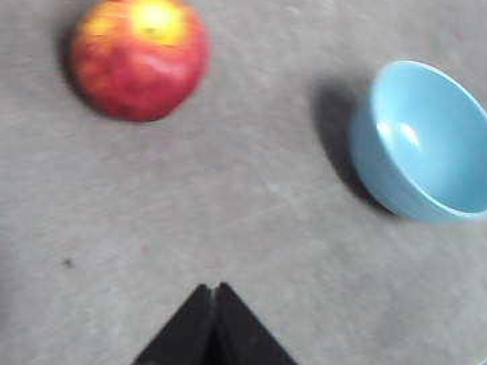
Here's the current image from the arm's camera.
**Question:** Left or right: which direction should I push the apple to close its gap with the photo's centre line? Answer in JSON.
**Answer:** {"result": "right"}

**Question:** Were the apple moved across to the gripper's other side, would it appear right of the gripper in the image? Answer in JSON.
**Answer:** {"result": "yes"}

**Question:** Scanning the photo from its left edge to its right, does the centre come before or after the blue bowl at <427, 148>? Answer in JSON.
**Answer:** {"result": "before"}

